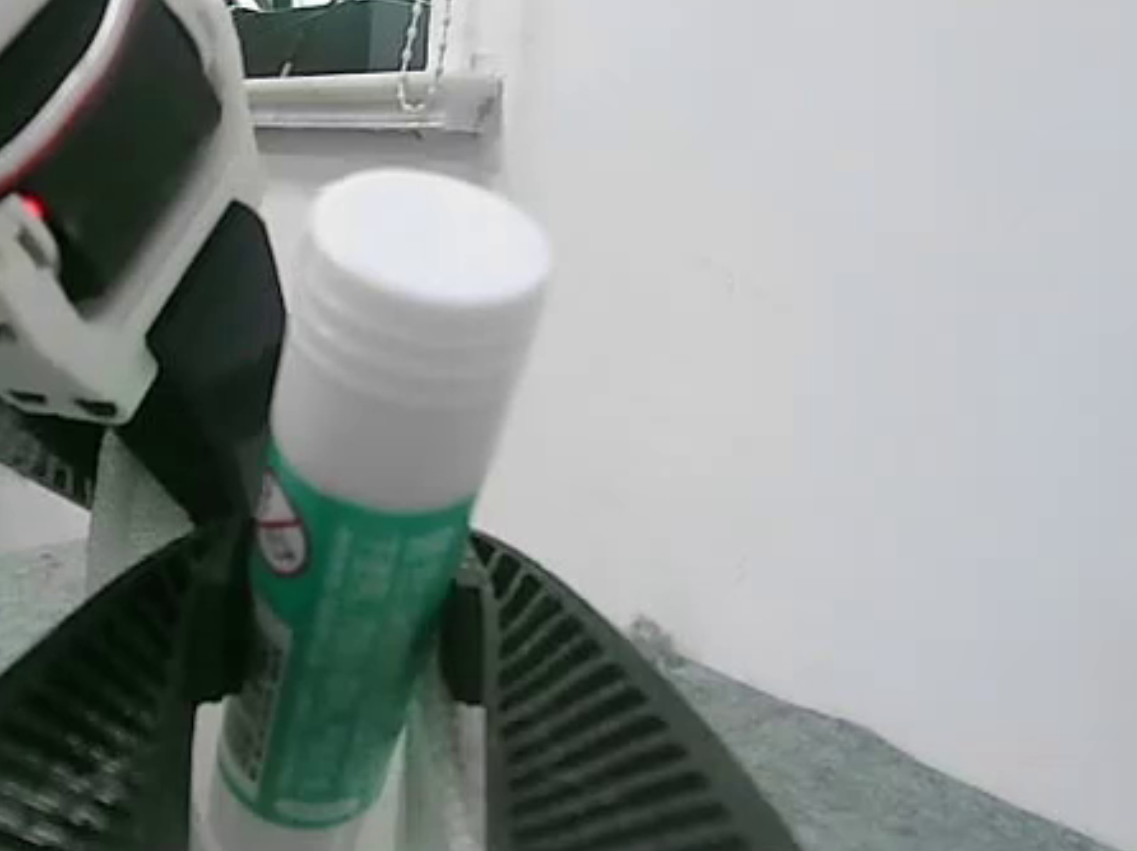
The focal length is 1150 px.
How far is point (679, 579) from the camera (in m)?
0.53
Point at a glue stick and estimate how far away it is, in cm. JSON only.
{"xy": [388, 391], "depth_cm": 10.2}
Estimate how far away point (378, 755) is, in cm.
12.7
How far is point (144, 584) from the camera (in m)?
0.11
